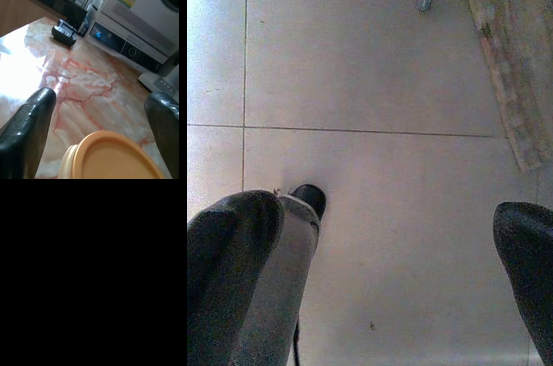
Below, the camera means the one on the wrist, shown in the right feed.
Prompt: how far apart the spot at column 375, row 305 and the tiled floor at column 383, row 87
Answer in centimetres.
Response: 41.2 centimetres

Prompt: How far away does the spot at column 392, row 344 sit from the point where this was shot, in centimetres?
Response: 65.7 centimetres

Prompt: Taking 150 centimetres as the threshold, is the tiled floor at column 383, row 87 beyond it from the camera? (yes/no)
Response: no

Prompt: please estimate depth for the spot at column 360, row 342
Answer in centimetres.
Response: 65.0 centimetres

